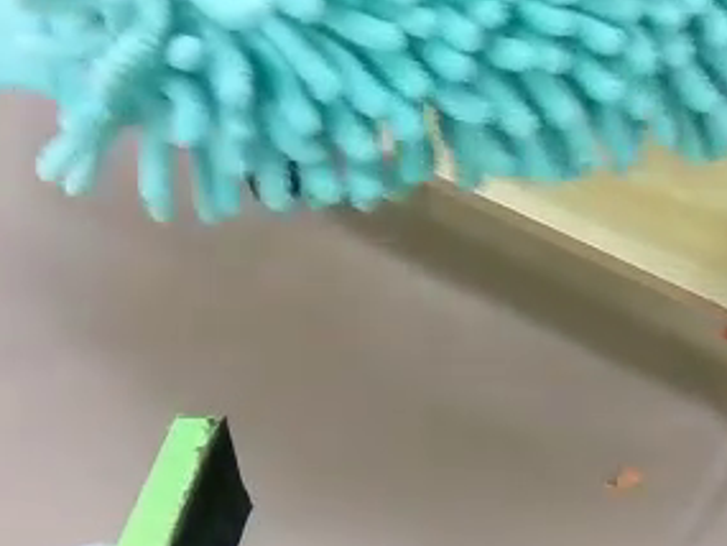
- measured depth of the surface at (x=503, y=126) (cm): 20
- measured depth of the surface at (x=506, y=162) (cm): 21
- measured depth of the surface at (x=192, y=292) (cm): 70
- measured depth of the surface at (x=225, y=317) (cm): 68
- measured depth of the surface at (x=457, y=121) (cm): 21
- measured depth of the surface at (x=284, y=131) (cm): 20
